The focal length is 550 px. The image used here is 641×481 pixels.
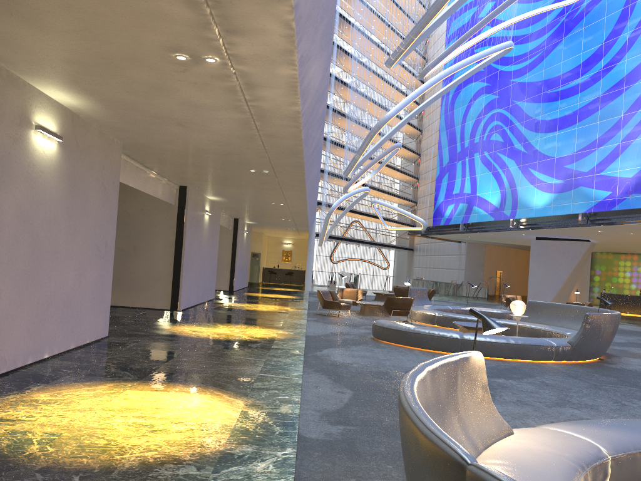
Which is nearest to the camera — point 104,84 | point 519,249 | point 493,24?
point 104,84

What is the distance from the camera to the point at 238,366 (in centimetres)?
803

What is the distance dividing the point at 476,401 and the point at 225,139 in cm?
647

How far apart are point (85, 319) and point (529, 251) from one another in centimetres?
4981

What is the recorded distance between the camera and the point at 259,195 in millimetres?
16465

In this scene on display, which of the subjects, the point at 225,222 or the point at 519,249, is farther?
the point at 519,249

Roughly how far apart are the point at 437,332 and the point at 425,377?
786cm

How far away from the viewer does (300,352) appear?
9608 mm

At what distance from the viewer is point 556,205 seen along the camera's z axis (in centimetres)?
2911

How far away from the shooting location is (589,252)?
32422mm

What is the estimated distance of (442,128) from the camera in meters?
41.0

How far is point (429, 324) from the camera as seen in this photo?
16.1 metres

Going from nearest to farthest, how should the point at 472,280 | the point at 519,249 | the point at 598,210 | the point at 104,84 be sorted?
the point at 104,84 → the point at 598,210 → the point at 472,280 → the point at 519,249

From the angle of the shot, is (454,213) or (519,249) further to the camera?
(519,249)

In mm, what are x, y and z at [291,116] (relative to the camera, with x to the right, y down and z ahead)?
(-383, -1876, 7300)

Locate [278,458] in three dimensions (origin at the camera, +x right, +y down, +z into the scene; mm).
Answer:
(-334, 1569, 4384)

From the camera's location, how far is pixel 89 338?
8997 millimetres

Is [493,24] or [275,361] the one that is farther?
[493,24]

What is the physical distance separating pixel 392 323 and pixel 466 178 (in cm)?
2788

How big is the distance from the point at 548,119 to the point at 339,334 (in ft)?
76.4

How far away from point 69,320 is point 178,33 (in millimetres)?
5050

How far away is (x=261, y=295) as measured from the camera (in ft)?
79.6

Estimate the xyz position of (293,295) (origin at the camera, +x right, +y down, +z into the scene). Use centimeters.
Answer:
(-124, 170, 2595)
